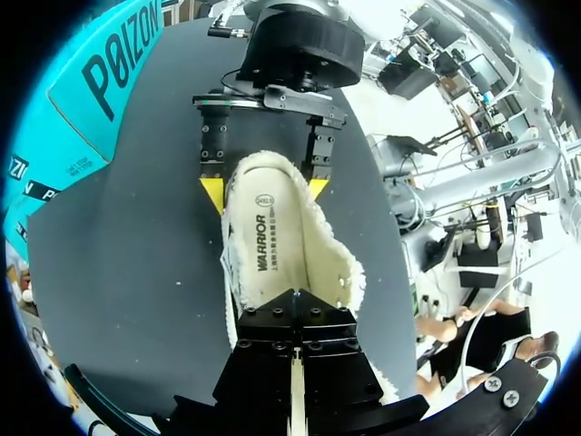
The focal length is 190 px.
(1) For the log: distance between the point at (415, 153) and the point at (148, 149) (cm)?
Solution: 112.7 cm
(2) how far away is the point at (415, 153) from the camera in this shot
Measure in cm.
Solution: 86.3 cm
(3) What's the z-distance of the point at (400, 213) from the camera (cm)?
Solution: 95.9 cm
